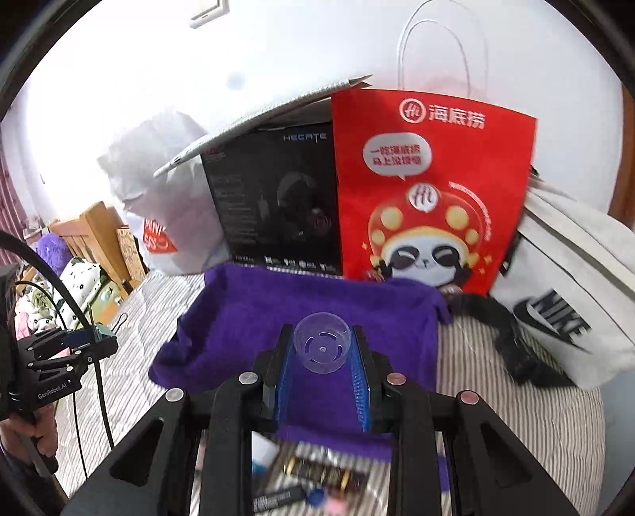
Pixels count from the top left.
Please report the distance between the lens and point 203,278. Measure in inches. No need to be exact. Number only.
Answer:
17
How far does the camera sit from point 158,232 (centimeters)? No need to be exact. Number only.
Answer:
33
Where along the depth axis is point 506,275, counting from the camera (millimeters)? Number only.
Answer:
270
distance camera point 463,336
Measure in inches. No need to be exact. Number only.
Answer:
11
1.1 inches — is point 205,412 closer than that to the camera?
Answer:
No.
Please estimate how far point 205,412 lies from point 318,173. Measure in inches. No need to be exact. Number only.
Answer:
11
